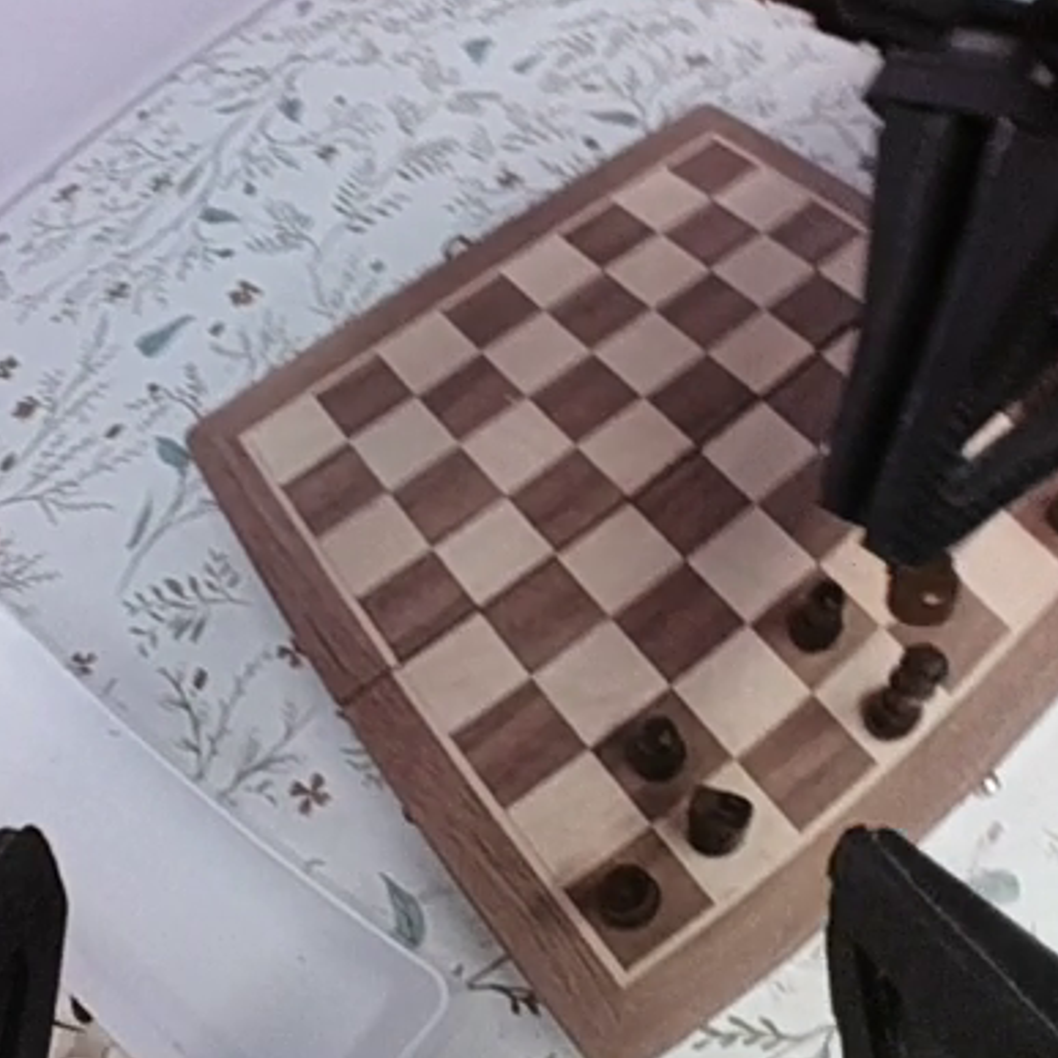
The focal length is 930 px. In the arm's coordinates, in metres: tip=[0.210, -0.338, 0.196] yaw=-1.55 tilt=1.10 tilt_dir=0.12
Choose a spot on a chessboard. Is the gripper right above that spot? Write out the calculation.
Chessboard: pixel (531, 518)
Spot straight below the gripper: (572, 970)
Gap right in the image ≈ -0.005 m
Gap up in the image ≈ 0.145 m
Image right, in the arm's axes = (cos(yaw), sin(yaw)) = (cos(-1.55), sin(-1.55)) = (0.021, -1.000)
Image up, in the arm's axes = (-sin(yaw), cos(yaw)) = (1.000, 0.021)
Move = gap right × image right + gap up × image up = -0.005 × (0.021, -1.000) + 0.145 × (1.000, 0.021) = (0.145, 0.008) m
New position = tip + move = (0.210, -0.338) + (0.145, 0.008) = (0.355, -0.330) m
Distance to move = √(0.145² + 0.008²) = 0.145 m
Lined up (within 0.02 m)? 0.145 ≥ 0.02, so no
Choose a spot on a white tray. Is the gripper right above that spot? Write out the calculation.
White tray: pixel (214, 960)
Spot straight below the gripper: (572, 970)
Gap right in the image ≈ -0.118 m
Gap up in the image ≈ 0.004 m
Image right, in the arm's axes = (cos(yaw), sin(yaw)) = (cos(-1.55), sin(-1.55)) = (0.021, -1.000)
Image up, in the arm's axes = (-sin(yaw), cos(yaw)) = (1.000, 0.021)
Move = gap right × image right + gap up × image up = -0.118 × (0.021, -1.000) + 0.004 × (1.000, 0.021) = (0.002, 0.118) m
New position = tip + move = (0.210, -0.338) + (0.002, 0.118) = (0.212, -0.220) m
Distance to move = √(0.002² + 0.118²) = 0.118 m
Lined up (within 0.02 m)? 0.118 ≥ 0.02, so no
